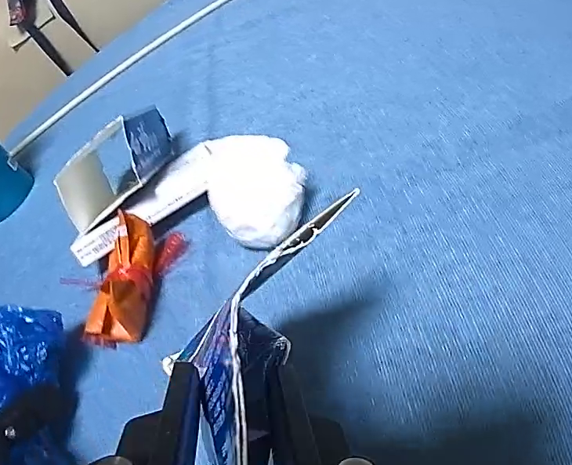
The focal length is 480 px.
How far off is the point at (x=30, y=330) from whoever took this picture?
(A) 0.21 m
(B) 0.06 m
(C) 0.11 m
(A)
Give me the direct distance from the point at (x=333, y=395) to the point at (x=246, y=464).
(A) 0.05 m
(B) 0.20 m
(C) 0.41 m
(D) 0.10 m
(D)
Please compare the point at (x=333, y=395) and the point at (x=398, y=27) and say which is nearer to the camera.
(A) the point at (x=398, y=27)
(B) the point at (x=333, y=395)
(B)
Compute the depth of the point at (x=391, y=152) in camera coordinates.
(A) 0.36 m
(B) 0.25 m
(B)
